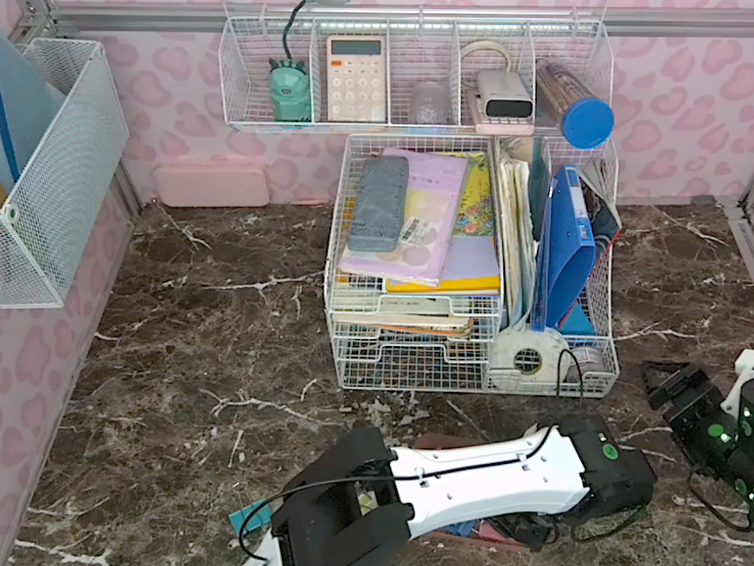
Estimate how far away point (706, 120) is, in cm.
113.3
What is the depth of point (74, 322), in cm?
108.4
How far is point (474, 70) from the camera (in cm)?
101.5
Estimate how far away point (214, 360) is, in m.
1.022
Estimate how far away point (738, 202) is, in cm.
125.6
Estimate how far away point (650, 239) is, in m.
1.181
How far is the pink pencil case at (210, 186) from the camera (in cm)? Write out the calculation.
Opposite edges: (152, 186), (268, 186)
True size ≈ 21.6 cm
Size in pixels = 268 - 152 = 116 px
Focal length ≈ 650 px
Depth = focal length × true size / size in pixels = 650 × 21.6 / 116 = 121.0 cm
